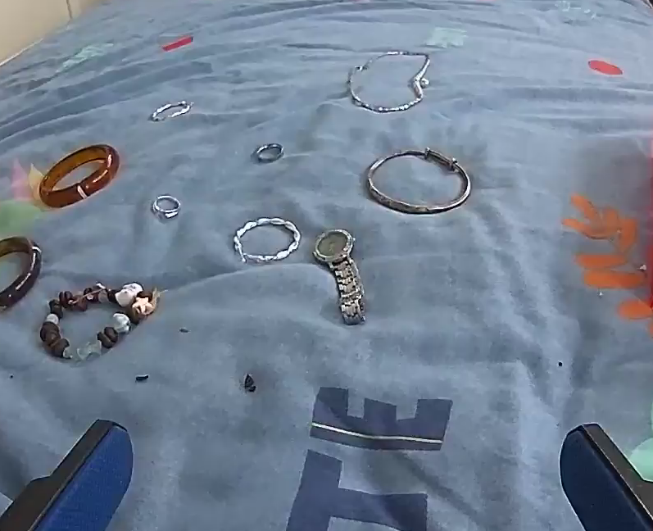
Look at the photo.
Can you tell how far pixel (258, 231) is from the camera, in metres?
That's 0.311 metres.

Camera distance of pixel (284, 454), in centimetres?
About 20.5 centimetres.

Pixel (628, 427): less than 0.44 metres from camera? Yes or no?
yes

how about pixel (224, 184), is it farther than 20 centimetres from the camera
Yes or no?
yes

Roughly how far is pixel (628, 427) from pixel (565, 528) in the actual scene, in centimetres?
Just about 5.8 centimetres.

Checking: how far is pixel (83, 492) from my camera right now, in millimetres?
I'd say 80 millimetres.

